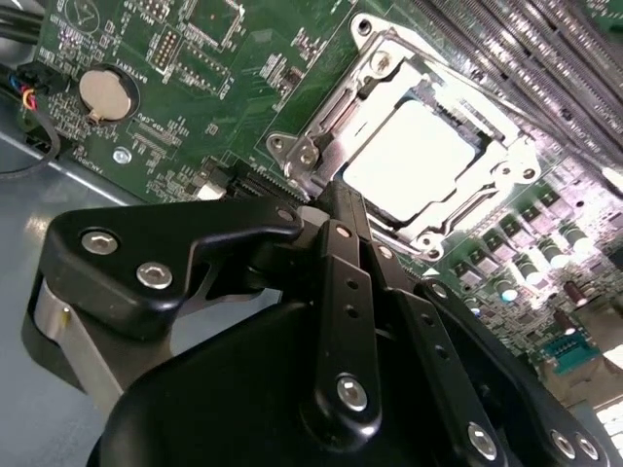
Let me know whether the coin battery near column 105, row 93 is farther from the camera than 360 mm. Answer in JSON. -> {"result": false}
So how far is pixel column 107, row 197 from the metal-framed motherboard socket near column 428, row 97? Report lengths in mm. Roughly is fine. Answer in JSON. -> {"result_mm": 144}
Compared with pixel column 405, row 301, is the metal-framed motherboard socket near column 428, row 97 closer to the camera? Answer in JSON. -> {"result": false}
Camera-to-cpu near column 416, row 160 range? Report lengths in mm. Roughly is fine. Answer in JSON. -> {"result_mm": 157}
